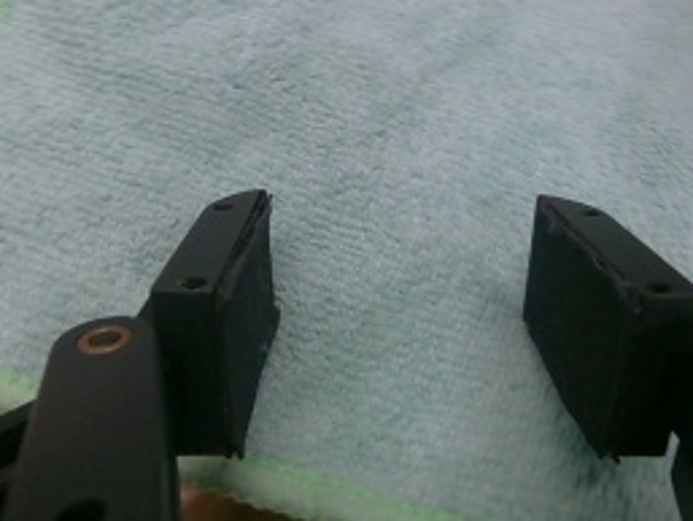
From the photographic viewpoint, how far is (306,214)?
4.21 inches

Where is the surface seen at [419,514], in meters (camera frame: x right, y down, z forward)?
(0.011, 0.038, 0.087)

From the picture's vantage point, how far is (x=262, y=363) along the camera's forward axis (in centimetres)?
8.9

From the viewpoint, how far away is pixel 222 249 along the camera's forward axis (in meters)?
0.08

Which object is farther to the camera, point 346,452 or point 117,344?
point 346,452

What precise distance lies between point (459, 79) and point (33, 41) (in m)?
0.09

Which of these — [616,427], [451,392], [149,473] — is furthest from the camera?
[451,392]

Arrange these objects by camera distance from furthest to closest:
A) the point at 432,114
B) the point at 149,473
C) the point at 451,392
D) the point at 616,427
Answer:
the point at 432,114, the point at 451,392, the point at 616,427, the point at 149,473

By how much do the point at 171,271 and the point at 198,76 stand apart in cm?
5.8

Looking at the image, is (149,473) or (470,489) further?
(470,489)

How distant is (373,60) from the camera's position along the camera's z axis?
12.4 centimetres

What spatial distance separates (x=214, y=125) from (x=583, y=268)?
7.3 centimetres

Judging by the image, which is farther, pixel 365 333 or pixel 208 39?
pixel 208 39

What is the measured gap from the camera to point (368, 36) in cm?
12.8

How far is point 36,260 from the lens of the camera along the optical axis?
0.331 ft

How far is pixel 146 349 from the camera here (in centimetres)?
6.8

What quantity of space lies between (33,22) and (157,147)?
0.04 metres

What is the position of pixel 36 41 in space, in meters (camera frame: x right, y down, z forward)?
(-0.063, -0.045, 0.120)

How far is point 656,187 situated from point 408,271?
0.196 ft

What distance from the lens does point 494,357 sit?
0.322ft

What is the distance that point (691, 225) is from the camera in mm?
117

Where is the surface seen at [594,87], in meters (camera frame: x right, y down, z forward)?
(0.057, -0.039, 0.131)

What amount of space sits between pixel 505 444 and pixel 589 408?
0.058ft
